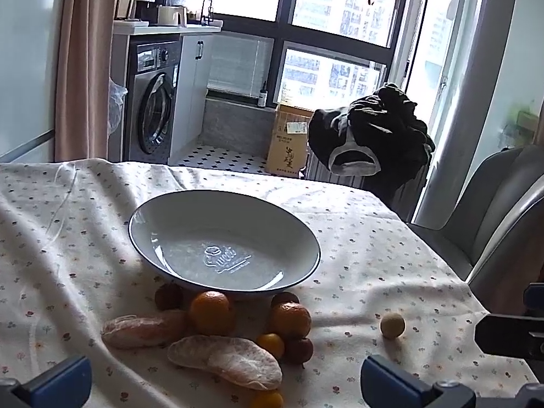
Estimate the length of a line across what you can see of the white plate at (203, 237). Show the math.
Actual size ~ 20.3 cm
Opposite edges: (129, 227), (320, 255)
Size in the image = sqrt((320 - 129)**2 + (255 - 227)**2) = 193 px
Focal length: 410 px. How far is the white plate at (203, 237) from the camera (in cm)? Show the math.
Depth = focal length * actual size / size in the image = 410 * 20.3 / 193 = 43.1 cm
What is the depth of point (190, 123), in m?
2.610
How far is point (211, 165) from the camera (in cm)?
260.5
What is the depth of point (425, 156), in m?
1.223
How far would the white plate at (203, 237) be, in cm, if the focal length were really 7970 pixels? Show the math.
Depth = focal length * actual size / size in the image = 7970 * 20.3 / 193 = 838.3 cm
